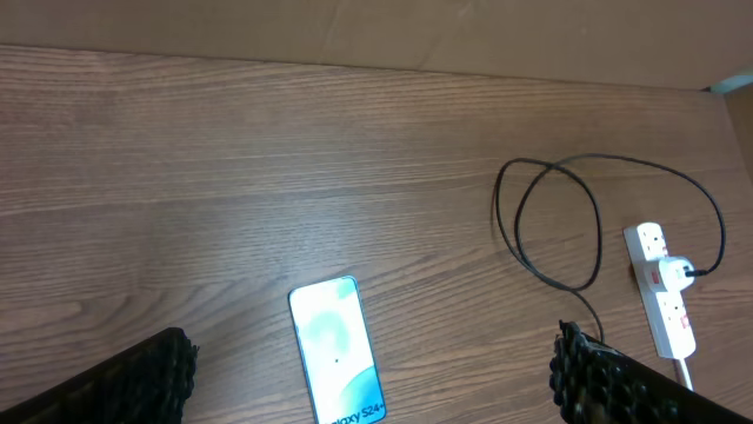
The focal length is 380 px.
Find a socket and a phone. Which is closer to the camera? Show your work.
Socket: at (661, 289), depth ≈ 56.1 cm
Phone: at (339, 352), depth ≈ 40.8 cm
Compare the depths: 40.8 < 56.1
Answer: phone
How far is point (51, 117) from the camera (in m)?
0.369
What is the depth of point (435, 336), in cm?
46.2
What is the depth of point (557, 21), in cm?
48.4
